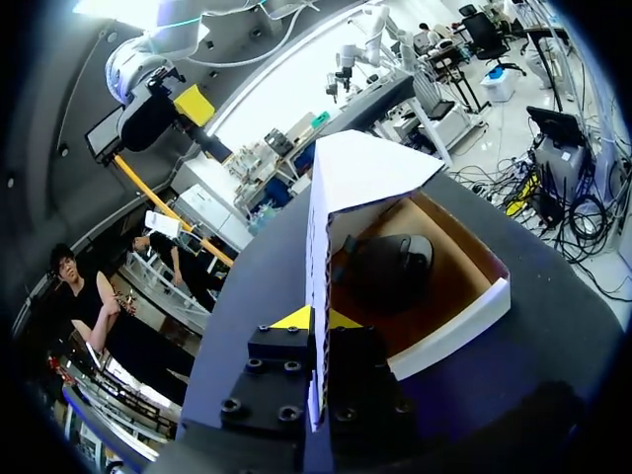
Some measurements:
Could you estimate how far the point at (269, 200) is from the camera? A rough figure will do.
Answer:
15 feet
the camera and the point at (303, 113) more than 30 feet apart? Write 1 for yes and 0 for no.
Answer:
0
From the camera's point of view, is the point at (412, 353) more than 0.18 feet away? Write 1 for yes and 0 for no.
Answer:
1
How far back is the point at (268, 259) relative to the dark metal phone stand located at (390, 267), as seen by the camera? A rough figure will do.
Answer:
1 foot
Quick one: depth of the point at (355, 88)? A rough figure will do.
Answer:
12 feet
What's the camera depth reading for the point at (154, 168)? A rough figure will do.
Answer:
11 feet
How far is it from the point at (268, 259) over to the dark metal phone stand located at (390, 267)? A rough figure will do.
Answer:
1 foot
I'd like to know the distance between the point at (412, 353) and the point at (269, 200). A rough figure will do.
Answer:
16 feet
